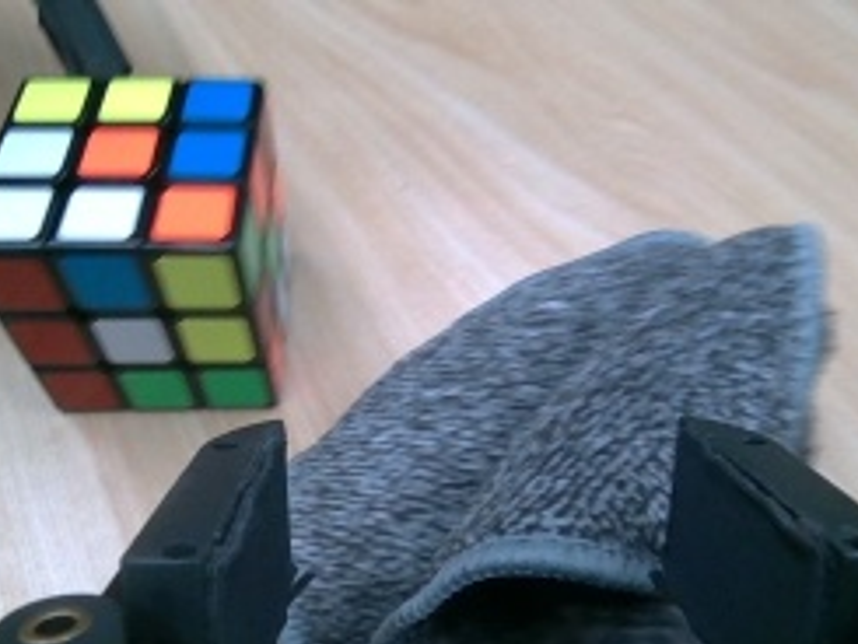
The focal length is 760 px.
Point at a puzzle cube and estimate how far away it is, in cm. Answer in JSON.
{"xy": [120, 236], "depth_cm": 14.7}
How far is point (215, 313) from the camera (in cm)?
16.3
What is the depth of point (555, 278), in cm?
19.8
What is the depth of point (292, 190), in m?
0.239
